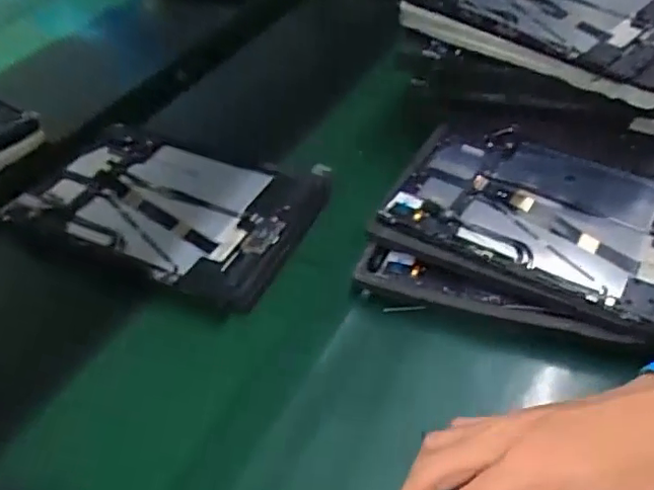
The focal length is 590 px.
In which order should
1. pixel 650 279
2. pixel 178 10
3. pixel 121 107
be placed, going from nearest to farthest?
pixel 650 279 → pixel 121 107 → pixel 178 10

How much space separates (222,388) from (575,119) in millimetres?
373

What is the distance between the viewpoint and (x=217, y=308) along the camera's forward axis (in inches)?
18.93

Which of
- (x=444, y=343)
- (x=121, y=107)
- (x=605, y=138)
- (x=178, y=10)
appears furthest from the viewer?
(x=178, y=10)

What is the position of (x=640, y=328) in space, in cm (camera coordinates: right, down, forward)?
(21.5, 5.8, 37.9)

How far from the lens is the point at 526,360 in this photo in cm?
43.7

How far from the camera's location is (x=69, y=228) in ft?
1.791

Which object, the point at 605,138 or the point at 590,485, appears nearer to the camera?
the point at 590,485

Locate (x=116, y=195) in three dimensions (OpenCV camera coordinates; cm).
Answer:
(-18.3, -4.3, 57.0)

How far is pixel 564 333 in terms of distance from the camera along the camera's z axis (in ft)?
1.344

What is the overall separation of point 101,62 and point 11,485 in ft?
3.768

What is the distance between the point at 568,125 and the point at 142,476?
45.2 centimetres

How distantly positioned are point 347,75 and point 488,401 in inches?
22.96

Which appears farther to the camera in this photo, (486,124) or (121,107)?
(121,107)

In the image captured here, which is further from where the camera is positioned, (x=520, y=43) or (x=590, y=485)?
(x=520, y=43)

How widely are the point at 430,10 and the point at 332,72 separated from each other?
0.382 meters

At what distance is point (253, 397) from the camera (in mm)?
488

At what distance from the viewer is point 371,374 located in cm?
46.1

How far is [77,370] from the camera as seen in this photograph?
0.495 metres

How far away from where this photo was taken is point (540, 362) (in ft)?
1.424

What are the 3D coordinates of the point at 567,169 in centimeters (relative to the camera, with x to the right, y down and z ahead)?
(20.9, -6.6, 49.3)

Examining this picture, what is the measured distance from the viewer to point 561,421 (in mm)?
300

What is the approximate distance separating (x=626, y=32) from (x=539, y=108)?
89mm
